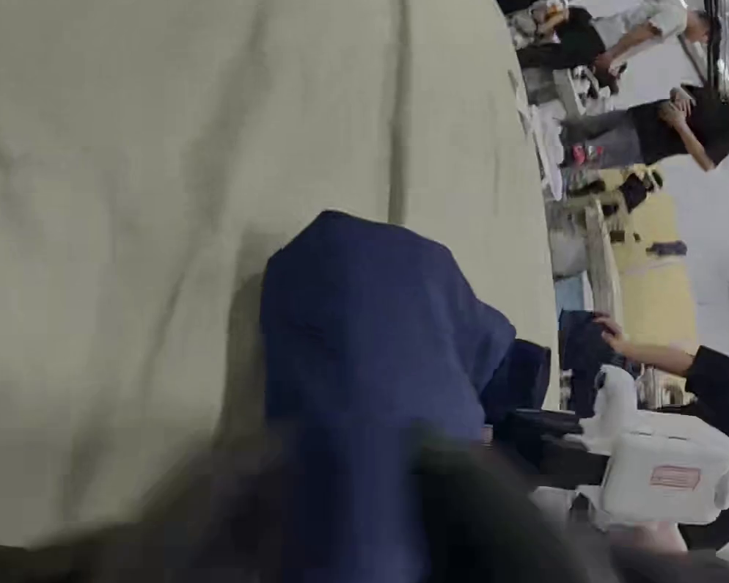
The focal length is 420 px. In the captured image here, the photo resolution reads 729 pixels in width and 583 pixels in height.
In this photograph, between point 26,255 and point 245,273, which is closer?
point 26,255

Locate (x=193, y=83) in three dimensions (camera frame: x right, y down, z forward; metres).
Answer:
(-0.077, -0.092, 0.161)

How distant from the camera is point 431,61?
395 millimetres

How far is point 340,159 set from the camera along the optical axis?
24.5 centimetres

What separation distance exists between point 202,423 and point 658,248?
18.847ft

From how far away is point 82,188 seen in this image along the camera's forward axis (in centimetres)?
12.1

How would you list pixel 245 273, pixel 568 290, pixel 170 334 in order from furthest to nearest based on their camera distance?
pixel 568 290
pixel 245 273
pixel 170 334

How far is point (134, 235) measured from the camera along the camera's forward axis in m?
0.14

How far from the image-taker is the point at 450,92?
1.391 ft

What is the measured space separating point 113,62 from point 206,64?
4.9 cm

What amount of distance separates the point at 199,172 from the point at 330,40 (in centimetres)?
15.5

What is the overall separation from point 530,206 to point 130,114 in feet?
2.23

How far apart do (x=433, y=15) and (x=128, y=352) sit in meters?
0.50

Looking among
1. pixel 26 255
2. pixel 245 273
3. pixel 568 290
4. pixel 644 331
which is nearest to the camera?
pixel 26 255

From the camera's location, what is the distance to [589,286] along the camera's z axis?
2.51 metres

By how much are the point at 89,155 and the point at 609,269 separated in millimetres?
3269

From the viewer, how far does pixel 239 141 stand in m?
0.18

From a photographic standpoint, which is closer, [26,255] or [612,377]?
[26,255]

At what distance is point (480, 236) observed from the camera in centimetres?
43.4

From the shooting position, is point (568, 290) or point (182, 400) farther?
point (568, 290)

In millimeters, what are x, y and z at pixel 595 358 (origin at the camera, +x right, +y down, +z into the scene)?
(686, 213, 1119)

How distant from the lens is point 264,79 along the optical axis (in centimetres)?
19.7

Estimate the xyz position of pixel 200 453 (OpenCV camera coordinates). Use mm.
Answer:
(-63, 65, 150)
